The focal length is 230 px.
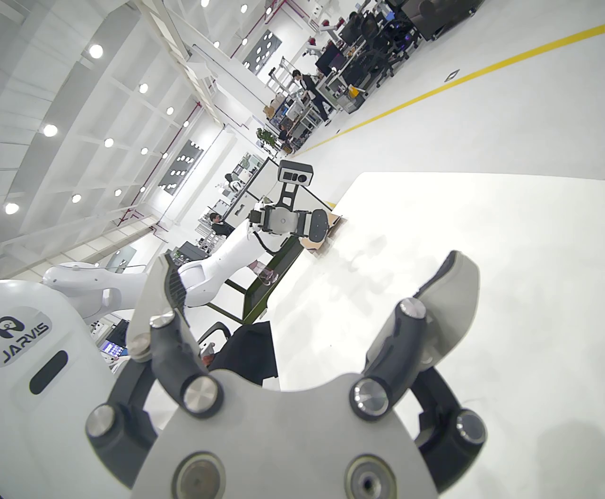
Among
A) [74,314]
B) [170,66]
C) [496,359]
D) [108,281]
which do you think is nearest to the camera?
[496,359]

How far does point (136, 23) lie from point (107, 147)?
2.523 m

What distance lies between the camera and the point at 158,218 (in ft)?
19.912

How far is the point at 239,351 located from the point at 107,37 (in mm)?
5886

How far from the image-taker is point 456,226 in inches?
14.61

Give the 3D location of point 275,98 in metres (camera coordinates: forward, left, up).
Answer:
(5.676, 0.554, 3.569)

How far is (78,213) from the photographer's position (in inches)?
189.43

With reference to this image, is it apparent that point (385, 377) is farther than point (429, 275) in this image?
No

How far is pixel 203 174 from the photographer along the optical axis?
19.993 ft

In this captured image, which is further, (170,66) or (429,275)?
(170,66)

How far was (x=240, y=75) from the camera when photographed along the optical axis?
17.812ft

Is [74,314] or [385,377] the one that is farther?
[74,314]

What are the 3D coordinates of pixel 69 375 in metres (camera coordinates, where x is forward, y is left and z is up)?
(0.289, 0.324, -0.197)

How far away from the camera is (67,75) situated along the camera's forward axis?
345.7 cm

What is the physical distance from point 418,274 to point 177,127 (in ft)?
25.562

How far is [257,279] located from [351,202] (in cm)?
99.0

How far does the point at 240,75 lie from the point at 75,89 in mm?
3405

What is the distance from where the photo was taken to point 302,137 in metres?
5.862

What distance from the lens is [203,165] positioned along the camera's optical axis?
6.109 metres

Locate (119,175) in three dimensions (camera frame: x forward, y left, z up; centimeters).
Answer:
(548.9, 448.2, 156.9)

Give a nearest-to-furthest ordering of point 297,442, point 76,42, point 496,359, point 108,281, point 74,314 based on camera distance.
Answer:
1. point 297,442
2. point 496,359
3. point 74,314
4. point 108,281
5. point 76,42

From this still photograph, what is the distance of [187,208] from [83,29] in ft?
12.890

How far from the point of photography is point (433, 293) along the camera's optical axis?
0.256 feet
